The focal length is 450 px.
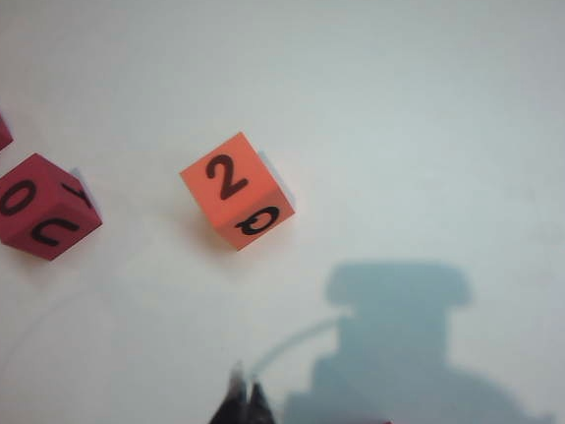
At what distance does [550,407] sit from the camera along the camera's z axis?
0.818 ft

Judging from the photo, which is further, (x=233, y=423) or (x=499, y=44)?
(x=499, y=44)

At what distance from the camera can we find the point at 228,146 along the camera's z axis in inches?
11.79

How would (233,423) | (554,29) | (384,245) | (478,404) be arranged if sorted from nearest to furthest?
(233,423) → (478,404) → (384,245) → (554,29)

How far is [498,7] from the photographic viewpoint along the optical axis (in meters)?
0.347

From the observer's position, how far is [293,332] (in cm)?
29.6

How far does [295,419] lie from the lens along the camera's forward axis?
0.277 metres

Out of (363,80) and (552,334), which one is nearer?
(552,334)

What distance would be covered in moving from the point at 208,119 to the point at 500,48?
23.1 cm

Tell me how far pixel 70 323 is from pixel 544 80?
38.7 cm

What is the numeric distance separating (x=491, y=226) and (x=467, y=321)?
0.211 feet

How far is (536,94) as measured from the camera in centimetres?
31.5

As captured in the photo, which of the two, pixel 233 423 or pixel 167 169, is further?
pixel 167 169

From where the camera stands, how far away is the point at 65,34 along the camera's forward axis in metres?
0.450

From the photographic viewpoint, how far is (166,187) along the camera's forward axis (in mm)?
359

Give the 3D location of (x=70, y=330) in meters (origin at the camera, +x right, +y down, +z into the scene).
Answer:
(-0.157, 0.087, 0.334)

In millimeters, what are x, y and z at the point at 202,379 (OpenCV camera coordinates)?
(-53, 112, 299)

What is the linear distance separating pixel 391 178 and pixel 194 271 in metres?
0.158

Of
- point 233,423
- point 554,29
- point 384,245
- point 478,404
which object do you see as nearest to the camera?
point 233,423

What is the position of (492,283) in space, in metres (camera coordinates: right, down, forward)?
(0.132, 0.045, 0.279)

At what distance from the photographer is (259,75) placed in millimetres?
377

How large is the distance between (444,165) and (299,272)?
126 mm

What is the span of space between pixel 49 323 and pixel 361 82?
0.989 ft
